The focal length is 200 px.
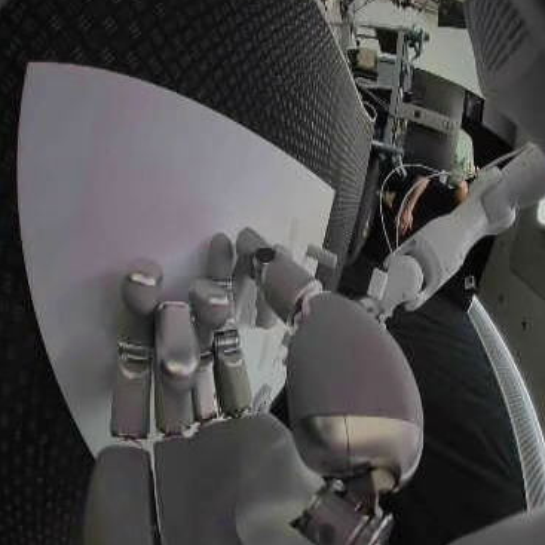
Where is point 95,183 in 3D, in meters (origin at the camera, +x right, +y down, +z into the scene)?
(-0.073, -0.032, 0.061)

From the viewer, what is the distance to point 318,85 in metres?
0.201

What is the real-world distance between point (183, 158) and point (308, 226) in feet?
0.656

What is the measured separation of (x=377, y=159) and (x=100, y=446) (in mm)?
1606

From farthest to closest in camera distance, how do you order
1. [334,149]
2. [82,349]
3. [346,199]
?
[346,199]
[334,149]
[82,349]

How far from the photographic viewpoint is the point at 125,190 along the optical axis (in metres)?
0.074

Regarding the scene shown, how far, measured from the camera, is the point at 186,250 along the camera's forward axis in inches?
4.52

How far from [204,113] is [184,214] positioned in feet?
0.159

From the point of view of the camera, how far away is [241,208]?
5.82 inches

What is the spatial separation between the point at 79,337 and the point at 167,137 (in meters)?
0.090

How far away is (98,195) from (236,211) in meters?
0.094

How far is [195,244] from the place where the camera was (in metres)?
0.119

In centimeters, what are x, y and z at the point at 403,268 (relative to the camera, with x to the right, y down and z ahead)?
(27.4, -1.3, 37.6)

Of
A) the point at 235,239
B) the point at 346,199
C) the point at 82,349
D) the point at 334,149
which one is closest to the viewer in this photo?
the point at 82,349

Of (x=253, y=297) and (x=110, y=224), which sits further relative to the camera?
(x=253, y=297)

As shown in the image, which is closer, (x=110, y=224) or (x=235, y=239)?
(x=110, y=224)

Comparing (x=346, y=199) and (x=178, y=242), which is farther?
(x=346, y=199)

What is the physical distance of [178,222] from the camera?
10.5 centimetres

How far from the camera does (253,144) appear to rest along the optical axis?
0.140m

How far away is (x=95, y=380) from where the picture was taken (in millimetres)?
76

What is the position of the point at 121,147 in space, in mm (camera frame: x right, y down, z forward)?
(-64, -46, 67)

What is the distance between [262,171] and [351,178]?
0.381m

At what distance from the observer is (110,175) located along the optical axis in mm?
66
